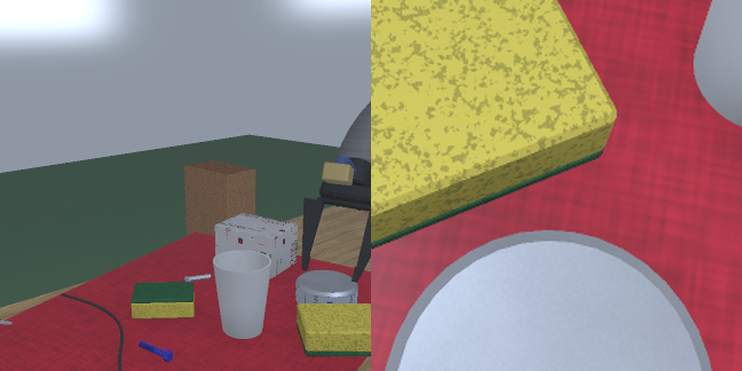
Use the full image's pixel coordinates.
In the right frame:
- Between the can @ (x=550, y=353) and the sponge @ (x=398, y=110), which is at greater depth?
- the sponge
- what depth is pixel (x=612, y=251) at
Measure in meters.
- approx. 0.149 meters
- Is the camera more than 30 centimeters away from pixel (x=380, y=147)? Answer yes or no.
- no
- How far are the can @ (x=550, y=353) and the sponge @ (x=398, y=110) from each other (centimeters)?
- approx. 8.2 centimeters
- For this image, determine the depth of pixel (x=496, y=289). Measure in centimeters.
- approx. 14.2 centimeters
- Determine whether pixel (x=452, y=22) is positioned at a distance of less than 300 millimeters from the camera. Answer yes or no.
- yes
